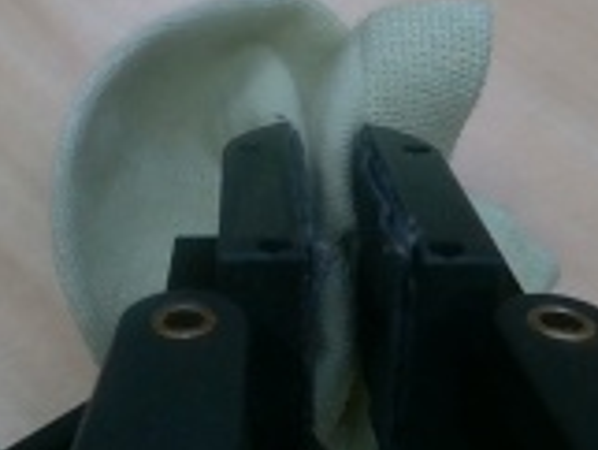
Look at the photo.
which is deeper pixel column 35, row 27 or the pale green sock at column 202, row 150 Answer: pixel column 35, row 27
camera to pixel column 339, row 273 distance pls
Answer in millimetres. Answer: 97 mm
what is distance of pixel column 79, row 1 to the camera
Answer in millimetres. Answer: 177 mm
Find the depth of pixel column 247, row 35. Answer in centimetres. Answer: 11.4 cm
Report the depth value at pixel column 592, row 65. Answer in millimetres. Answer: 185 mm
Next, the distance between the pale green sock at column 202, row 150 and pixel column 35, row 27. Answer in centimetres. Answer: 8.5 cm
